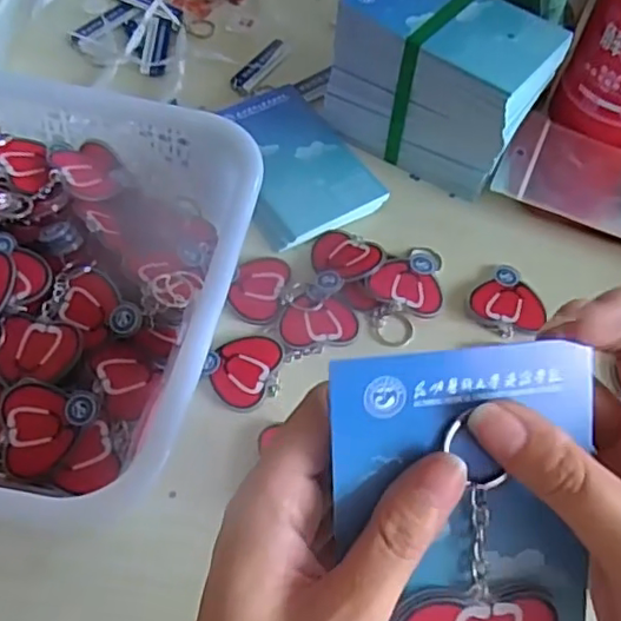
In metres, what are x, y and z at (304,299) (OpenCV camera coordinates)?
(-0.004, -0.007, 0.458)

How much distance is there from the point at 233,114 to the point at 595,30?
0.274 meters

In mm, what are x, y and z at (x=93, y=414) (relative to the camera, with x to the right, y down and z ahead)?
(-118, 57, 375)

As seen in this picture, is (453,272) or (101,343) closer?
(101,343)

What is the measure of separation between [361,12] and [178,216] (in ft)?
0.607

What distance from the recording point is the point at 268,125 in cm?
53.3

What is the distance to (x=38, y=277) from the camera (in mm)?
402

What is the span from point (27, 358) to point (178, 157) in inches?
6.57

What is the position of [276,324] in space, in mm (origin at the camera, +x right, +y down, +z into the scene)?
(-22, 9, 447)

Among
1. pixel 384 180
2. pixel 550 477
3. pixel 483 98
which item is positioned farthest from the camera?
pixel 384 180

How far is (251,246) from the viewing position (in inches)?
18.69

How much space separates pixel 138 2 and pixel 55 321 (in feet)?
1.215

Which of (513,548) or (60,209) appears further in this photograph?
(60,209)

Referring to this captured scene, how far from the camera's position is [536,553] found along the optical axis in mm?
212

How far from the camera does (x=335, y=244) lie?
48.2 cm

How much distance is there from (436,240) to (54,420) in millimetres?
282

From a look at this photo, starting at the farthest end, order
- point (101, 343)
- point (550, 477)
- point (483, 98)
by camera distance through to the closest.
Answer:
1. point (483, 98)
2. point (101, 343)
3. point (550, 477)

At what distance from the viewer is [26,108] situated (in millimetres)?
462

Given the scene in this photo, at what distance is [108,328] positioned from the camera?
395 mm

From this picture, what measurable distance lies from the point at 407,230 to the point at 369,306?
0.243 ft

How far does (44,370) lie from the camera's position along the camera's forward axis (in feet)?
1.269

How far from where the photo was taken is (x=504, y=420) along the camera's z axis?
7.47 inches
